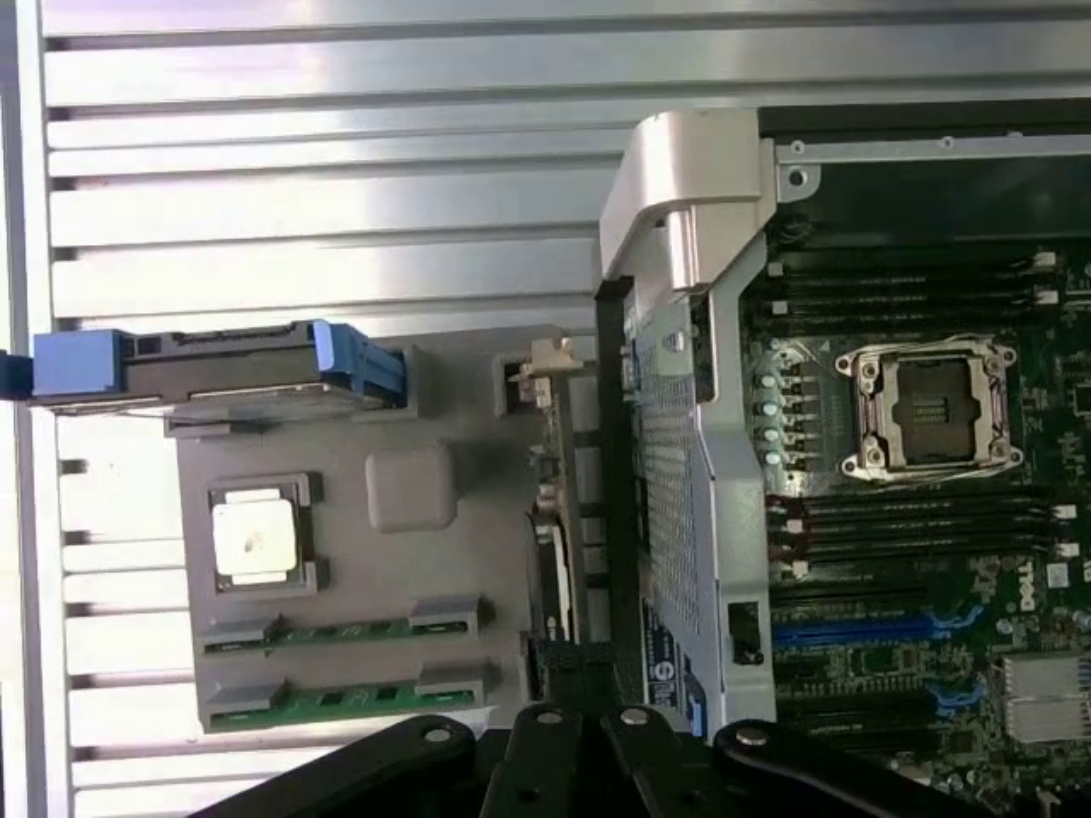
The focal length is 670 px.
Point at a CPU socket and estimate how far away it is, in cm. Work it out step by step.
Location: (929, 399)
Edges: (857, 414), (1004, 405)
Apparent size = sqrt((1004 - 857)**2 + (414 - 405)**2) = 147 px
Physical size ~ 8.2 cm
Depth = focal length * physical size / apparent size = 670 * 8.2 / 147 = 37.4 cm
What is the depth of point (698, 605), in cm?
23.5
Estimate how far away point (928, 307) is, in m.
0.36
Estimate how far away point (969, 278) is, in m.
0.36
